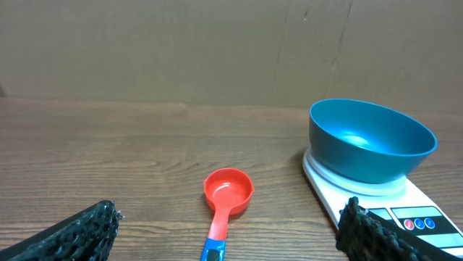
To slide the white scale seen at (394, 199) to the horizontal centre of the photo, which way should it move, left or right?
A) left
B) right
A

Which side border of the image, right or left, has more space between it and the white scale seen at (394, 199)?
A) right
B) left
B

